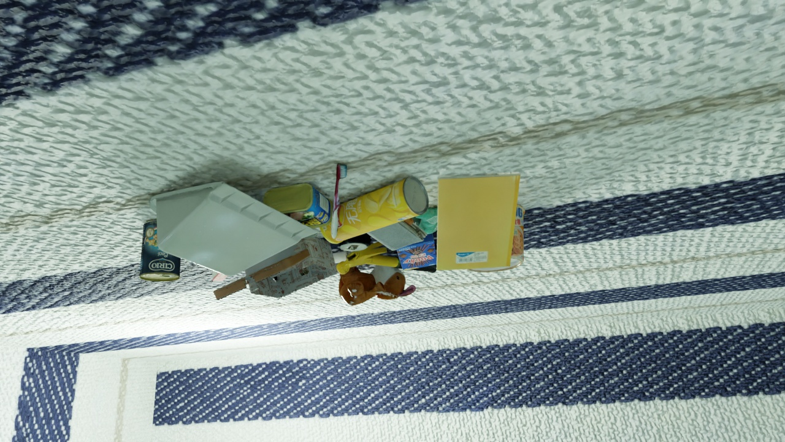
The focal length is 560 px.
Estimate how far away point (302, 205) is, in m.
0.980
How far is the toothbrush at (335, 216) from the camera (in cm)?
97.5
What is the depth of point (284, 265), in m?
1.156
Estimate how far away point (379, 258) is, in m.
1.393
